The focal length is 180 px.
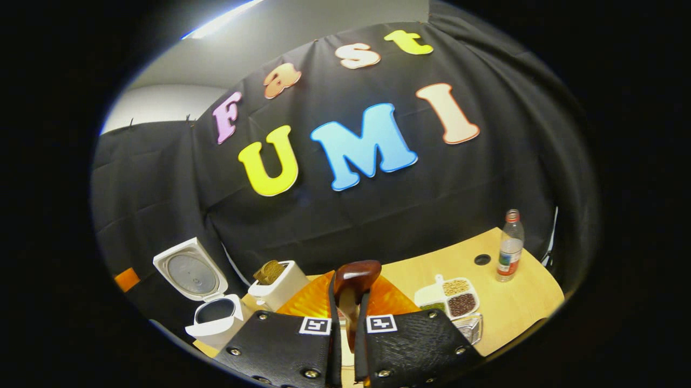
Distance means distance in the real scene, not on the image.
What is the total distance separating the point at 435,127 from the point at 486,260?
52.9 centimetres

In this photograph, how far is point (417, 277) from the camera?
1.427 feet

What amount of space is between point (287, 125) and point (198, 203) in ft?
2.586

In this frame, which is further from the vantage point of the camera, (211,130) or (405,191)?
(211,130)

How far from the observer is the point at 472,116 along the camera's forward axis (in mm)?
473

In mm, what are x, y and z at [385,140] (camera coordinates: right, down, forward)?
(138, -229, 580)

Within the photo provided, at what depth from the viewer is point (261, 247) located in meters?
0.773

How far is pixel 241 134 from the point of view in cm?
69.6

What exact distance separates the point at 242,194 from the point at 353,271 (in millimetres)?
830

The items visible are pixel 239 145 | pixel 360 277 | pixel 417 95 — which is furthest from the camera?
pixel 239 145

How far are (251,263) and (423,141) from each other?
3.491 feet

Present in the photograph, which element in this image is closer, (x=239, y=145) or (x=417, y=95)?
(x=417, y=95)

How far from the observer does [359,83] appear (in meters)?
0.557

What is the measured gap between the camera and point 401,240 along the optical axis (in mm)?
626

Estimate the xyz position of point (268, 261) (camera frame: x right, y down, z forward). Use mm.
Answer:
(-406, 376, 783)

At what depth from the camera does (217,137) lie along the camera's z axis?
2.398 feet

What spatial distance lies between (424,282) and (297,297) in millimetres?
445

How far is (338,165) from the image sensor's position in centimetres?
63.1

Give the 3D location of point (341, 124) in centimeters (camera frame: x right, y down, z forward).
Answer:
(-2.1, -30.7, 60.1)

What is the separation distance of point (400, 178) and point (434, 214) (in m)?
0.199

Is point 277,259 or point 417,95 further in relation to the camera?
point 277,259

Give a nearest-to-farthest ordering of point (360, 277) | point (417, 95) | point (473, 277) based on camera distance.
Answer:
1. point (360, 277)
2. point (473, 277)
3. point (417, 95)

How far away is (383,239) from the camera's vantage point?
64.1 cm
